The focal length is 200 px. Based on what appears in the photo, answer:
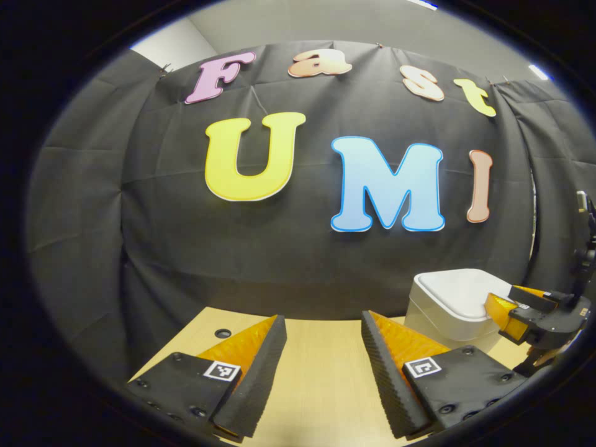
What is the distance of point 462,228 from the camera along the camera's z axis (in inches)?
22.63

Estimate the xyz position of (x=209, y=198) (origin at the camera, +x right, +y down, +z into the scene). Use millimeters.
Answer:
(-304, -98, 630)

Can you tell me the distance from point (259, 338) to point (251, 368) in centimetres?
3.5

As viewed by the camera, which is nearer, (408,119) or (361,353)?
(361,353)

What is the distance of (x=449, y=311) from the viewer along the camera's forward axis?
216mm

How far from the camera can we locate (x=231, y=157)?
24.02 inches

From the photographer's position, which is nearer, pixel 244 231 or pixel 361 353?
pixel 361 353

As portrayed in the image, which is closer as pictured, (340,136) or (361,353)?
(361,353)

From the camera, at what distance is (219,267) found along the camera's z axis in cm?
64.7

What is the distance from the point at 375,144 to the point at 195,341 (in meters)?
0.942

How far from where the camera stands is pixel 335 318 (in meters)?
0.637

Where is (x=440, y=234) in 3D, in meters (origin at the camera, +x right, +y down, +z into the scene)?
(0.512, 0.042, 0.584)

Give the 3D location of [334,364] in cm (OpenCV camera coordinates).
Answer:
(8.5, 43.7, 40.6)

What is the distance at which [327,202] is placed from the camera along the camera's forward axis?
0.607 m

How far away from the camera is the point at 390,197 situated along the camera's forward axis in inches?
22.79

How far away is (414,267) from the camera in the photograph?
0.601m

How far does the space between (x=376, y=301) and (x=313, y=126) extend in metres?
0.724

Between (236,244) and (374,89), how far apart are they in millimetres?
834

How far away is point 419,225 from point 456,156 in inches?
15.09

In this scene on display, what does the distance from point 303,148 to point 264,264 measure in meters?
0.446

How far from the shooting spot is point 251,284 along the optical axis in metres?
0.644
